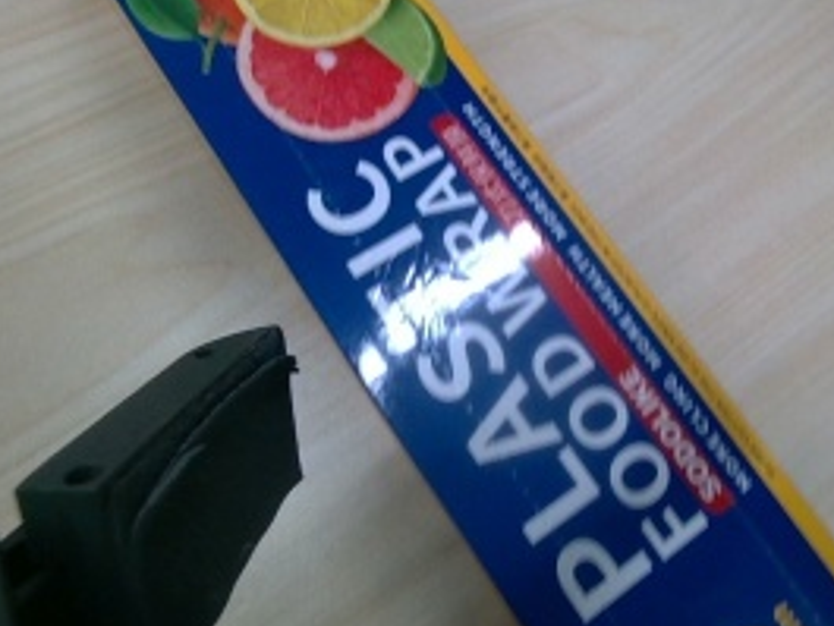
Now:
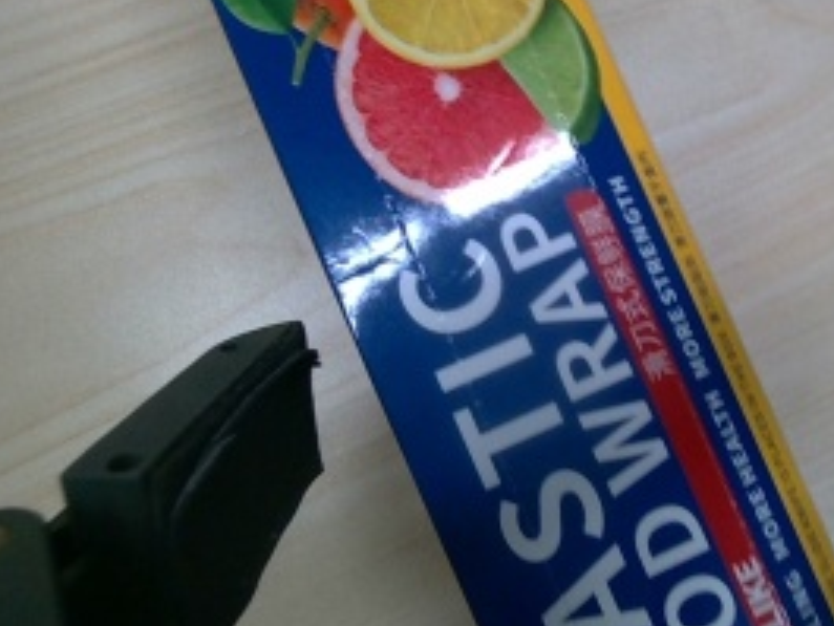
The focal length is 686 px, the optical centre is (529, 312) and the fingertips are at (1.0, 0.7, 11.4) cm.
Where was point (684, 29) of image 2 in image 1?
[526, 50]
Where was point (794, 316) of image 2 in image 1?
[664, 254]
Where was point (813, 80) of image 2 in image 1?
[638, 73]
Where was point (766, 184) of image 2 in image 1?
[619, 154]
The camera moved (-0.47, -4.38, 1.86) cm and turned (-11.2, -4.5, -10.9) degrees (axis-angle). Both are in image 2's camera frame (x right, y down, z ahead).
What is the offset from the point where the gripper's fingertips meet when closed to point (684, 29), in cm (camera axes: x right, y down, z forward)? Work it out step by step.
Match in image 1: (526, 50)
Lens distortion: small
Corrected for the turn = (526, 50) rotated by (11.2, 4.5, 10.9) degrees = (651, -110)
Disparity in y = -110 - 29 = -139 px
Pixels from centre = -110 - 312 = -422 px
Depth = (focal length * move down - pixels from centre * move ahead) / disparity = (686 * (-4.38) - (-422) * 1.86) / (-139) = (-3004.68 - (-784.92)) / (-139) = -2219.76 / (-139) = 16.0 cm
Right of the camera = (x - centre x) * depth / focal length = (684 - 529) * 16.0 / 686 = 3.6 cm
Down from the camera = (y - centre y) * depth / focal length = (29 - 312) * 16.0 / 686 = -6.6 cm
From the fingertips = (right, down, depth) - fingertips = (3.6, -6.6, 16.0) - (1.0, 0.7, 11.4) = (2.6, -7.3, 4.6) cm
Between the fingers? no
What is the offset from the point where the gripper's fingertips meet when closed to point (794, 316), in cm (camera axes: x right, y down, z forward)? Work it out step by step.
Match in image 1: (664, 254)
Lens distortion: small
Corrected for the turn = (664, 254) rotated by (11.2, 4.5, 10.9) degrees = (749, 147)
Disparity in y = 147 - 316 = -169 px
Pixels from centre = 147 - 312 = -165 px
Depth = (focal length * move down - pixels from centre * move ahead) / disparity = (686 * (-4.38) - (-165) * 1.86) / (-169) = (-3004.68 - (-306.9)) / (-169) = -2697.78 / (-169) = 16.0 cm
Right of the camera = (x - centre x) * depth / focal length = (794 - 529) * 16.0 / 686 = 6.2 cm
Down from the camera = (y - centre y) * depth / focal length = (316 - 312) * 16.0 / 686 = 0.1 cm
From the fingertips = (right, down, depth) - fingertips = (6.2, 0.1, 16.0) - (1.0, 0.7, 11.4) = (5.2, -0.6, 4.6) cm
Between the fingers? no
